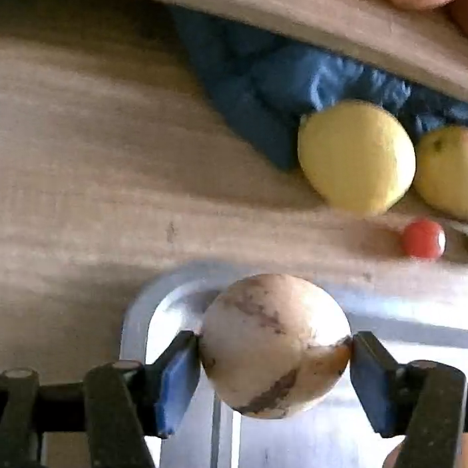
So in this shot, is the blue cloth at [261, 79] right or left of the lemon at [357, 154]?
Answer:
left
Measured from the camera's view, what's the offset of the metal tray at [331, 439] from the lemon at [357, 154] in left/right, up/down and forward/back?
Answer:
left by 0.014 m, down by 0.134 m and back by 0.024 m
Hey, can you tell me if the lemon is narrower than 0.04 m? Write 1 for yes and 0 for no.
Answer:
0
Assuming the blue cloth at [261, 79] stays put, should the lemon be carried down or up in the picture to reach it?
Answer:
up
